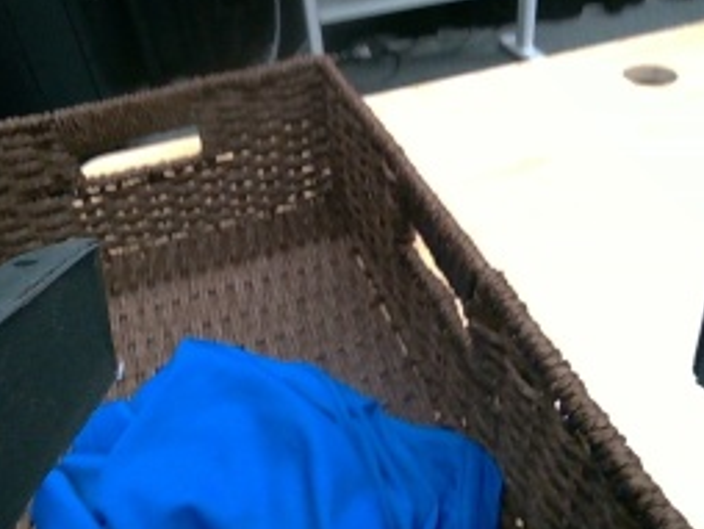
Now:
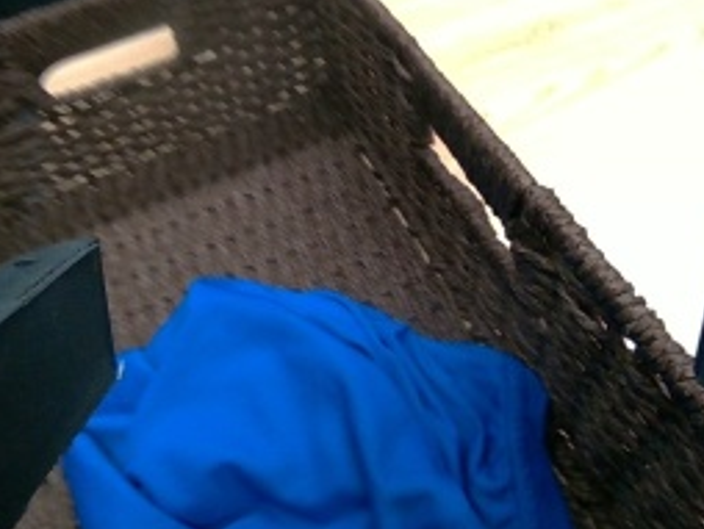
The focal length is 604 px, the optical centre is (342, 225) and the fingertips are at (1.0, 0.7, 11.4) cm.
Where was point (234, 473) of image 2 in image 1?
[194, 517]
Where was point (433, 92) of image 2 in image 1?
[412, 191]
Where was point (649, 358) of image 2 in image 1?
[571, 413]
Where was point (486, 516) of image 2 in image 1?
out of view
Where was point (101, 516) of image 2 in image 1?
out of view
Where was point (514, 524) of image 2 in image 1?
out of view
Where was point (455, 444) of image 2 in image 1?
[410, 517]
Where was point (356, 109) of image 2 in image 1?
[354, 214]
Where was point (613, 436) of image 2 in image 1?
[553, 508]
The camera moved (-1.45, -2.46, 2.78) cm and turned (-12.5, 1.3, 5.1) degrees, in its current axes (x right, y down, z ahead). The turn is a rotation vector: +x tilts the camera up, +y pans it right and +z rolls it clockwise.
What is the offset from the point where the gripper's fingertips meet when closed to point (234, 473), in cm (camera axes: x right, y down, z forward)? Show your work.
Match in image 1: (194, 517)
Lens distortion: small
Corrected for the turn = (194, 517) rotated by (12.5, -1.3, -5.1) degrees = (210, 380)
Disparity in y = 380 - 473 = -93 px
Pixels from centre = 380 - 225 = 155 px
Depth = (focal length * move down - pixels from centre * move ahead) / disparity = (604 * (-2.46) - 155 * 2.78) / (-93) = (-1485.84 - 430.9) / (-93) = -1916.74 / (-93) = 20.6 cm
Right of the camera = (x - centre x) * depth / focal length = (234 - 342) * 20.6 / 604 = -3.7 cm
Down from the camera = (y - centre y) * depth / focal length = (473 - 225) * 20.6 / 604 = 8.5 cm
From the fingertips = (right, down, depth) - fingertips = (-3.7, 8.5, 20.6) - (1.0, 0.7, 11.4) = (-4.7, 7.8, 9.2) cm
Is that point where the fingertips would close? no
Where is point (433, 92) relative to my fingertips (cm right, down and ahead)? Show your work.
Match in image 1: (412, 191)
Lens distortion: small
Corrected for the turn = (412, 191) rotated by (12.5, -1.3, -5.1) degrees = (391, 50)
Disparity in x = 391 - 433 = -42 px
Pixels from centre = 391 - 342 = 49 px
Depth = (focal length * move right - pixels from centre * move ahead) / disparity = (604 * (-1.45) - 49 * 2.78) / (-42) = (-875.8 - 136.22) / (-42) = -1012.02 / (-42) = 24.1 cm
Right of the camera = (x - centre x) * depth / focal length = (433 - 342) * 24.1 / 604 = 3.6 cm
Down from the camera = (y - centre y) * depth / focal length = (92 - 225) * 24.1 / 604 = -5.3 cm
From the fingertips = (right, down, depth) - fingertips = (3.6, -5.3, 24.1) - (1.0, 0.7, 11.4) = (2.6, -6.0, 12.7) cm
Is that point where the fingertips would close? no
